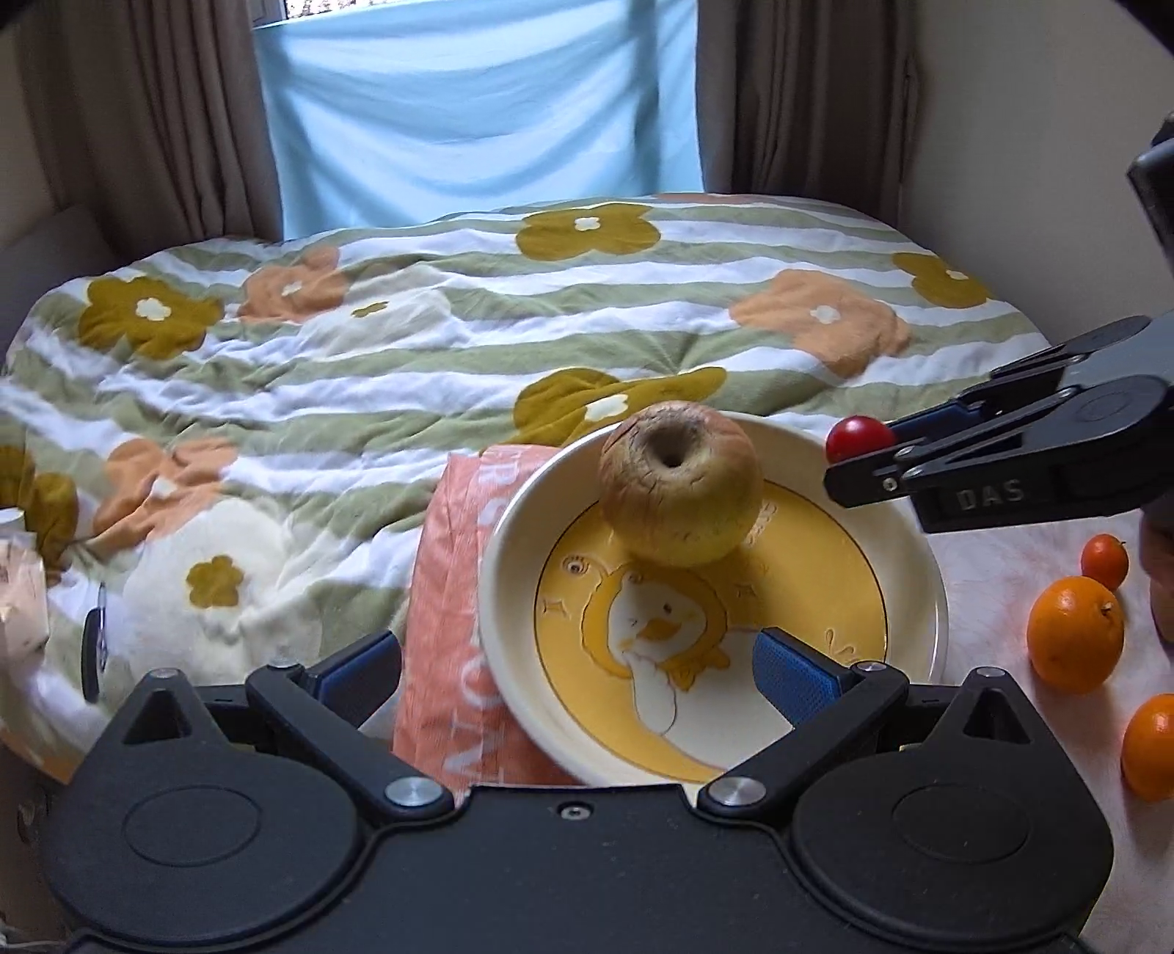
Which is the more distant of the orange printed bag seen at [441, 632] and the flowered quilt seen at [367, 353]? Looks like the flowered quilt.
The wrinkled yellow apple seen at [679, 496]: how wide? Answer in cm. About 6.7 cm, judging by the image.
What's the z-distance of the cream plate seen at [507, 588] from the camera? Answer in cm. The camera is 22.8 cm from the cream plate seen at [507, 588].
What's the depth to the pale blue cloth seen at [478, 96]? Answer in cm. Its depth is about 106.1 cm.
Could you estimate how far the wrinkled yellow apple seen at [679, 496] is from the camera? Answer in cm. Maybe 20.9 cm.
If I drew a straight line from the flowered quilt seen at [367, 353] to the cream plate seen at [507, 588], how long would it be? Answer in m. Straight line: 0.644 m.
